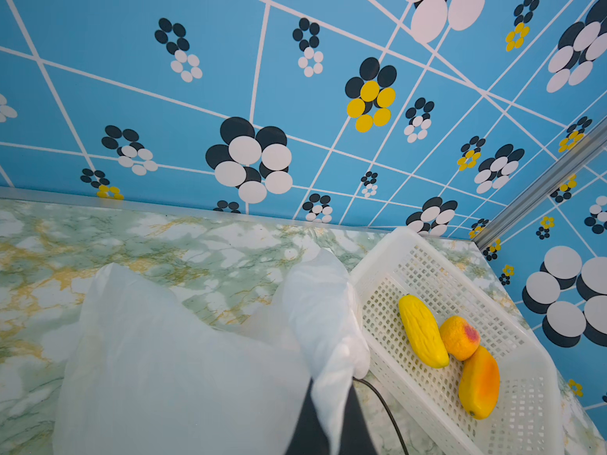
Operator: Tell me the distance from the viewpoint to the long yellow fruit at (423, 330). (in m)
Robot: The distance from the camera to the long yellow fruit at (423, 330) comes out to 0.454 m.
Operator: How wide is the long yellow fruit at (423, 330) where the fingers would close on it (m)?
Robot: From the image, the width of the long yellow fruit at (423, 330) is estimated at 0.055 m.
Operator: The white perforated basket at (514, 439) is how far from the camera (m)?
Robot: The distance from the camera to the white perforated basket at (514, 439) is 0.395 m.
